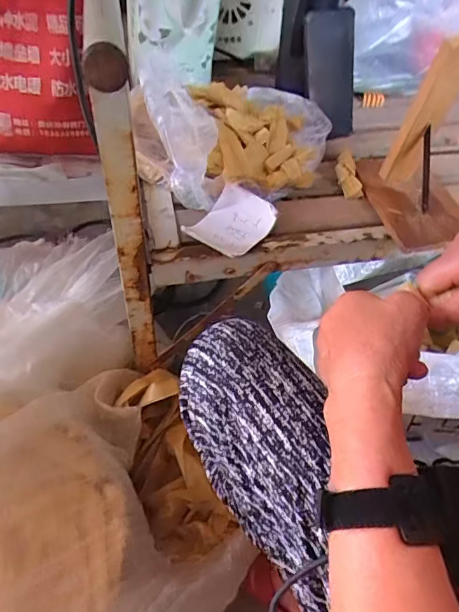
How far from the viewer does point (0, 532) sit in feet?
1.345

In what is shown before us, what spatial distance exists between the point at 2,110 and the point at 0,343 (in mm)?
709

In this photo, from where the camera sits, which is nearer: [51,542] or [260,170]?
[51,542]

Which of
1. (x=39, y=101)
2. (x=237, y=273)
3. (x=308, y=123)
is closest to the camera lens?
(x=237, y=273)

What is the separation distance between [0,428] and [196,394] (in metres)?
0.195

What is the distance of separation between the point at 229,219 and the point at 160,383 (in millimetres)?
232

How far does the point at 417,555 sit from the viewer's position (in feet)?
0.817

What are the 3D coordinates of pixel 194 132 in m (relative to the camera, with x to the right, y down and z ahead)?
(-0.042, -0.207, 0.571)

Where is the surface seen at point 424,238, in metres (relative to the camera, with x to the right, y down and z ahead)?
(0.223, -0.077, 0.545)

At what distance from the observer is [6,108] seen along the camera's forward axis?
1.026m

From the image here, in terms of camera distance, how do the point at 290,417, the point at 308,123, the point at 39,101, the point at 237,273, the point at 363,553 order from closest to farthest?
1. the point at 363,553
2. the point at 290,417
3. the point at 237,273
4. the point at 308,123
5. the point at 39,101

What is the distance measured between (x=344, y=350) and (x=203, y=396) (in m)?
0.142

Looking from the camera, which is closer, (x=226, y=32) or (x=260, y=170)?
(x=260, y=170)

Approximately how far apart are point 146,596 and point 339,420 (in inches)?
11.00

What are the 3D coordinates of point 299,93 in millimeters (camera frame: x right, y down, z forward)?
(97, -296, 667)

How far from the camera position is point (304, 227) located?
0.567 m

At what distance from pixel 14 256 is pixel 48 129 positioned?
0.352 meters

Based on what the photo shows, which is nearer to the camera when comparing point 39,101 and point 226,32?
point 226,32

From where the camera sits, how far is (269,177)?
1.937ft

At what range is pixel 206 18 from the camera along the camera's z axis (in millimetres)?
668

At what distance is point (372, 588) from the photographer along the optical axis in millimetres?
240

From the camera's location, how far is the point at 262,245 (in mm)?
543

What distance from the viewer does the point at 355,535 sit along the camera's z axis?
0.259 m
